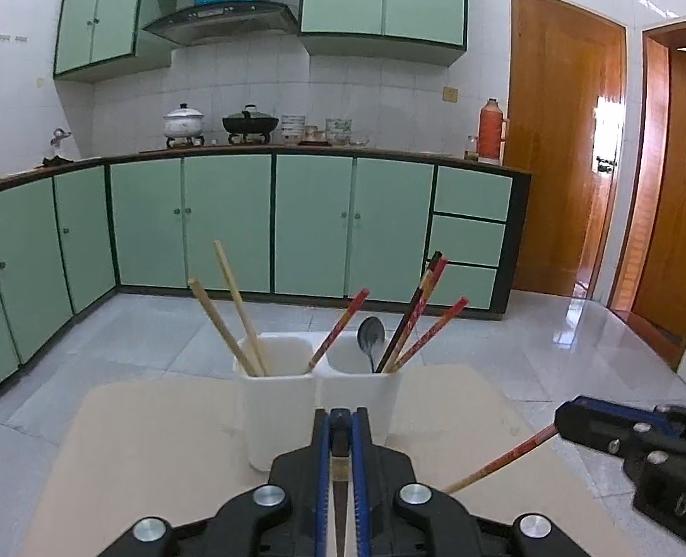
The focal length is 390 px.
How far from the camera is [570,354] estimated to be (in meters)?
1.62

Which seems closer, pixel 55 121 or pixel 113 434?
pixel 113 434

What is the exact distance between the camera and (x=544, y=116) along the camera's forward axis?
2008 mm

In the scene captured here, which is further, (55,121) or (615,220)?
(615,220)

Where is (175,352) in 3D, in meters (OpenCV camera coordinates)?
(-0.687, 0.293, 1.454)

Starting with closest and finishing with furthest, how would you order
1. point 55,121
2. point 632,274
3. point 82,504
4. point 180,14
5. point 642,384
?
point 82,504, point 642,384, point 180,14, point 55,121, point 632,274

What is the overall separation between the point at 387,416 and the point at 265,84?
87.32 inches

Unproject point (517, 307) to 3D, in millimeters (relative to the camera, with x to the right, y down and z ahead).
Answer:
(1034, 154, 2129)

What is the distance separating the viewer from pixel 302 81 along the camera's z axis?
6.757 ft

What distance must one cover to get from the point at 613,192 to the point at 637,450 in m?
2.75

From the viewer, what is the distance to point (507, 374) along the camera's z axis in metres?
1.45

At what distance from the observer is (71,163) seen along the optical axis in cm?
148.8

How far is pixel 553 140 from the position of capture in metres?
2.05

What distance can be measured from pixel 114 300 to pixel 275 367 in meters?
1.94

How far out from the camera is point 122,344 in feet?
4.85

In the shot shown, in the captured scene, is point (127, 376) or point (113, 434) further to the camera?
point (127, 376)

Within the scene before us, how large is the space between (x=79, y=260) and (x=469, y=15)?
8.326 feet

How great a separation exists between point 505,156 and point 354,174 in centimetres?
105.4

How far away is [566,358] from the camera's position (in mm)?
1594

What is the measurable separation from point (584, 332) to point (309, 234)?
62.73 inches

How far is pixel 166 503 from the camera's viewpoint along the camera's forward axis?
0.954 feet

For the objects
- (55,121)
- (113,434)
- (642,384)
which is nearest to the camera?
(113,434)

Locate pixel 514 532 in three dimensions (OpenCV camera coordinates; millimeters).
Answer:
(36, 51, 61)
